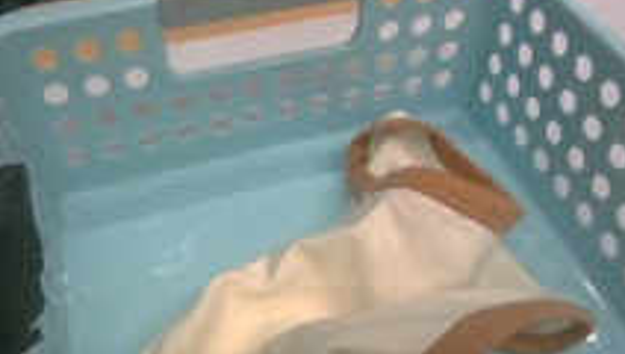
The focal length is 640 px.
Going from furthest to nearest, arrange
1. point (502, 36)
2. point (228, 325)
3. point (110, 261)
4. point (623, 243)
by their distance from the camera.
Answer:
point (502, 36), point (110, 261), point (623, 243), point (228, 325)

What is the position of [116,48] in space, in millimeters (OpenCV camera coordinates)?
(-73, -48, 236)

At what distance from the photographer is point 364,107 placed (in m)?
0.29

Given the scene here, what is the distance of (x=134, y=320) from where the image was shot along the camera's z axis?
234 mm

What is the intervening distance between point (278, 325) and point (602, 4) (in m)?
0.29

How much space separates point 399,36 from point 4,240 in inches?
8.68

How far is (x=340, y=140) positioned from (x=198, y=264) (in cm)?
9.0

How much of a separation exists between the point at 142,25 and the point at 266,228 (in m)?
0.09

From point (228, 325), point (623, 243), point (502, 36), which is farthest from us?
point (502, 36)

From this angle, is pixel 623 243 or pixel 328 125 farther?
pixel 328 125

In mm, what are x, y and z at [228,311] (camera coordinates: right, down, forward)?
(-28, 44, 212)

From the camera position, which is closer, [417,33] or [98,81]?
[98,81]

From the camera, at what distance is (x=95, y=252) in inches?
9.97

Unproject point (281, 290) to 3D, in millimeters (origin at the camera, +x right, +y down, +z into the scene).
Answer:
(-11, 39, 219)

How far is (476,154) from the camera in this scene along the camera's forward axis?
0.29 metres

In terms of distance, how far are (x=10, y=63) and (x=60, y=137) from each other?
38 mm

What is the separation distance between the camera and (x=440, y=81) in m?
0.30

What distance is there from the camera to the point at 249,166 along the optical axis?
0.935 feet

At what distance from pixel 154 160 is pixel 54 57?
64mm

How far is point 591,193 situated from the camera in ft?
0.79

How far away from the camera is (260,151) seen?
0.949 feet

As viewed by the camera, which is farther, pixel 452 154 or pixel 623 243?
pixel 452 154

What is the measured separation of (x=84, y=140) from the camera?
256mm
